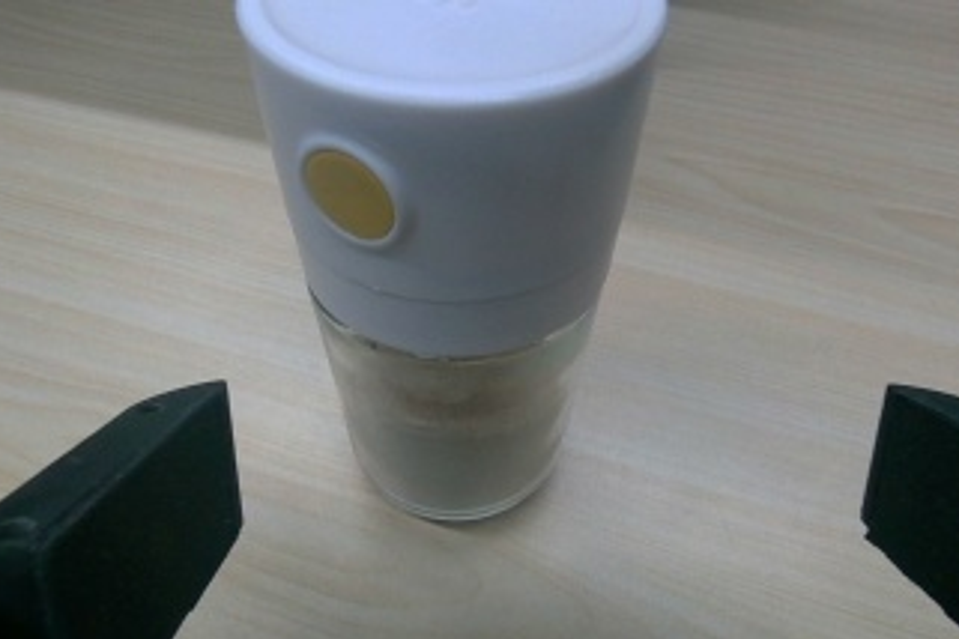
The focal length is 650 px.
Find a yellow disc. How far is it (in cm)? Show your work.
Location: (348, 186)
Opposite edges: (310, 155), (386, 231)
Size in pixels = √((386 − 310)² + (231 − 155)²) = 107 px
Real size ≈ 1.7 cm
Distance from the camera = focal length × real size / size in pixels = 650 × 1.7 / 107 = 10.3 cm
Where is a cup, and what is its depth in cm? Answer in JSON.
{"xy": [452, 108], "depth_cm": 9.1}
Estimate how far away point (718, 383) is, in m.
0.252
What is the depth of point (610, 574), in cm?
20.7
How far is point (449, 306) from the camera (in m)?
0.122
